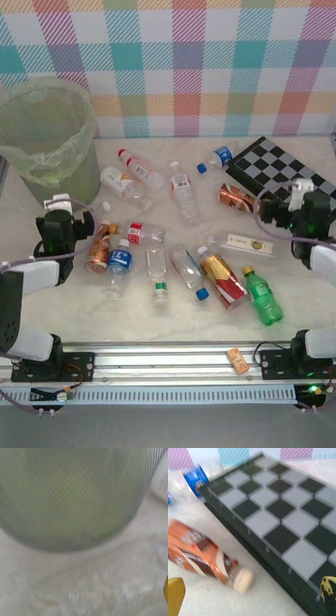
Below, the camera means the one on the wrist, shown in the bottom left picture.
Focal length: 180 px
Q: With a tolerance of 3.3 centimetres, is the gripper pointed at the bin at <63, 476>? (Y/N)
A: N.
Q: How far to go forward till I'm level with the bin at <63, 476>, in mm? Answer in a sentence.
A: The fingertips would come level with the bin at <63, 476> after a forward move of 42 millimetres.
